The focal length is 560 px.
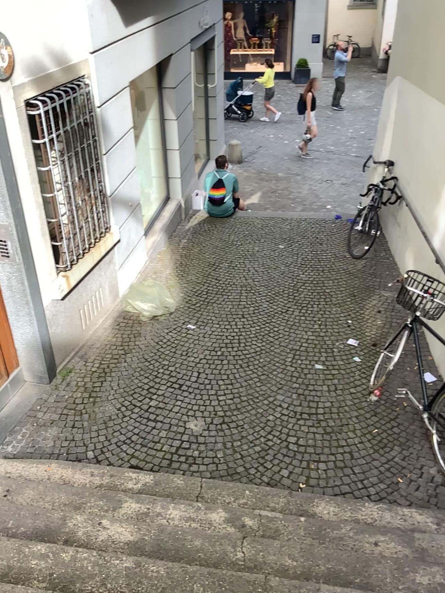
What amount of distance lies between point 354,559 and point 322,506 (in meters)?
0.57

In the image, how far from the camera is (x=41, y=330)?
4.49 m

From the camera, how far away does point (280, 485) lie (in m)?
3.64

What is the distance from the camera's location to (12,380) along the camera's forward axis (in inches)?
177

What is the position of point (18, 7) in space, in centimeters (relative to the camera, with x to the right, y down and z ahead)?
(-135, -190, 367)

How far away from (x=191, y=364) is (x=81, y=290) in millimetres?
1173

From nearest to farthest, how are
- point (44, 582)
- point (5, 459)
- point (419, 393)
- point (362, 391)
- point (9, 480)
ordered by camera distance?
point (44, 582)
point (9, 480)
point (5, 459)
point (419, 393)
point (362, 391)

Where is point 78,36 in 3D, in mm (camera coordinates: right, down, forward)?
(-1171, -2117, 4527)

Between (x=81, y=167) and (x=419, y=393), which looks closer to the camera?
(x=419, y=393)

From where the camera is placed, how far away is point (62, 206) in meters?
4.43

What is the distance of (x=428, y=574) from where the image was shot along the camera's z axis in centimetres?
266

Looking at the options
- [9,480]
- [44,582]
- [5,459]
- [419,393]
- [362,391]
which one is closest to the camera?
[44,582]

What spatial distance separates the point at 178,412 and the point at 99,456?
729 mm

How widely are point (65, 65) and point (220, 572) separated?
12.2ft

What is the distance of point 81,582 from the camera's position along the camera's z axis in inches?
94.6

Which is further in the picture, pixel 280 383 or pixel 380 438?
pixel 280 383

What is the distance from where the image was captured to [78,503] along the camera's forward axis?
314cm

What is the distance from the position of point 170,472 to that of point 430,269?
114 inches

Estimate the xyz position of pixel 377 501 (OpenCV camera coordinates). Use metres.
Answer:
(0.99, 1.30, 3.54)

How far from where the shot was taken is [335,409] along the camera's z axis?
4438mm

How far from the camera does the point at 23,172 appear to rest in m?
3.89

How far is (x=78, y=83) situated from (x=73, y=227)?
117 cm

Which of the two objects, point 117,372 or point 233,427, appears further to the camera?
point 117,372
